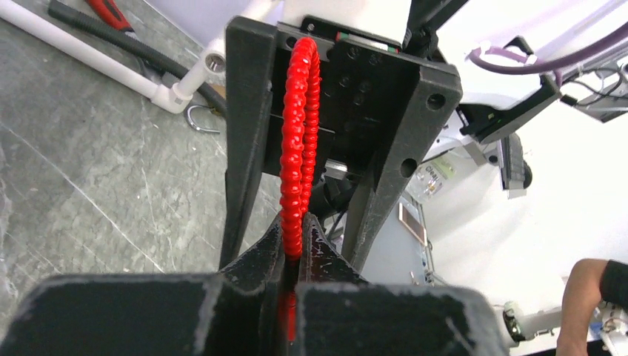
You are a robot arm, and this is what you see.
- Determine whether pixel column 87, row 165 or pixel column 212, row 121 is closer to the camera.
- Pixel column 87, row 165
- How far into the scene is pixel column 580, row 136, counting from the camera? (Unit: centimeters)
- 112 centimetres
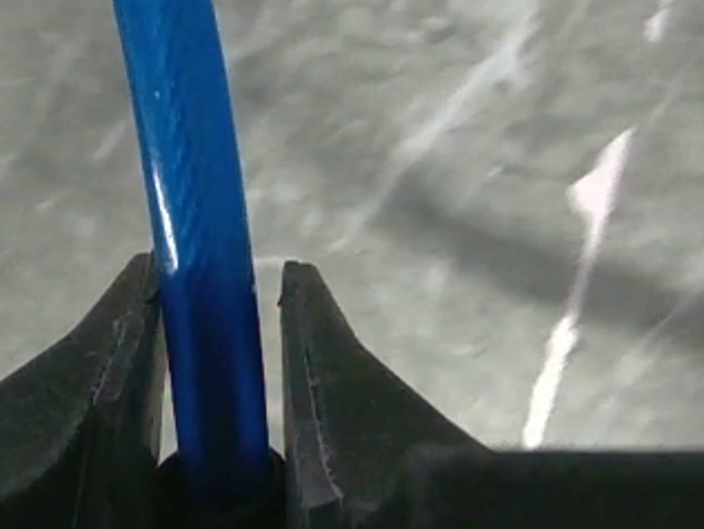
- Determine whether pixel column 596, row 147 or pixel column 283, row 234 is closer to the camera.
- Pixel column 596, row 147
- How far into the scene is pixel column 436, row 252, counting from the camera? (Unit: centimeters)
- 25 centimetres
